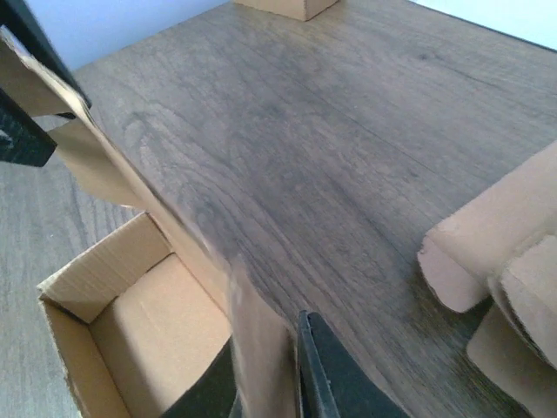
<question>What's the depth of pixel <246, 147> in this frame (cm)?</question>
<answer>~36.2 centimetres</answer>
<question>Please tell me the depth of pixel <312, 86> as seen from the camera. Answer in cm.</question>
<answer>~40.9 centimetres</answer>
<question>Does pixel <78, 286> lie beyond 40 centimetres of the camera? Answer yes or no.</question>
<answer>No</answer>
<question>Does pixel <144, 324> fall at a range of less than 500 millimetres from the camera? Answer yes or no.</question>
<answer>Yes</answer>
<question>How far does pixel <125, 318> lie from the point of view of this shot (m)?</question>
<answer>~0.265 metres</answer>
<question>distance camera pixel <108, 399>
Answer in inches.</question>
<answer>~8.3 inches</answer>
